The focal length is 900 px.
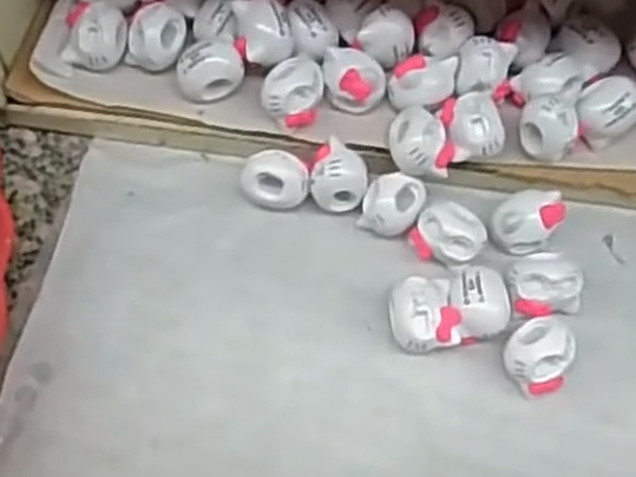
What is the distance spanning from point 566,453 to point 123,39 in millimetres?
220

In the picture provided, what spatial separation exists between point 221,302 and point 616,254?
14.9 cm

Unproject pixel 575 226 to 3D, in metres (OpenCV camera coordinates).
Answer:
(0.099, -0.005, 0.347)

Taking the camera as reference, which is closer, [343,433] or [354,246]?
[343,433]

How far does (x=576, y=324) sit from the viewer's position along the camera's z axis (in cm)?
32.6

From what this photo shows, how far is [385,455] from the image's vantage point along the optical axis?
0.301m

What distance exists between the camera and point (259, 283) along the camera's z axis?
32.5 cm

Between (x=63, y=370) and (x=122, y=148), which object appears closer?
(x=63, y=370)

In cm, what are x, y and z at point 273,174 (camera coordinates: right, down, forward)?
(-1.6, -2.4, 32.7)

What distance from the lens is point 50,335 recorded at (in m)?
0.310

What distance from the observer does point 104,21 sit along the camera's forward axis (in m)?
0.333

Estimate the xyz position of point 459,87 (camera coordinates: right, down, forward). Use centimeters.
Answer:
(5.3, -5.7, 33.8)

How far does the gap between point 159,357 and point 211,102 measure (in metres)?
0.097

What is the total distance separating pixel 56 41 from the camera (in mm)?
338

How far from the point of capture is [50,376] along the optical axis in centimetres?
30.5

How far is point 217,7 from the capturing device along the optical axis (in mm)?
343

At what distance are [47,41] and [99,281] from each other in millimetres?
95

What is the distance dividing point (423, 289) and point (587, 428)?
0.073 meters

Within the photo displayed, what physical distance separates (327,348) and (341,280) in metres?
0.028

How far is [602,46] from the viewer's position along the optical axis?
35.0cm
